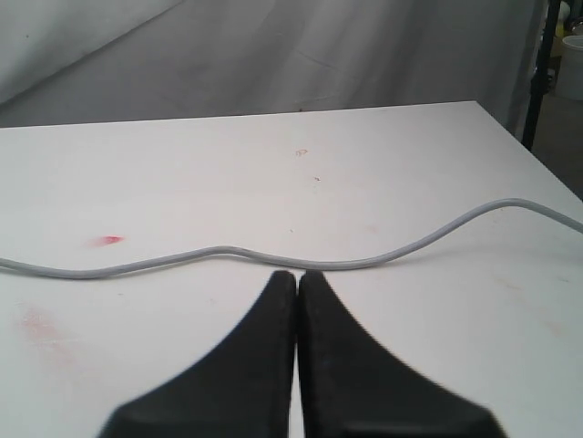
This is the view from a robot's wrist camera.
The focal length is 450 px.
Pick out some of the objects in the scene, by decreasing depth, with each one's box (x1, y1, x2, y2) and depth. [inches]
white bucket: [556, 36, 583, 100], 103.7 in
gray cable: [0, 199, 583, 280], 16.1 in

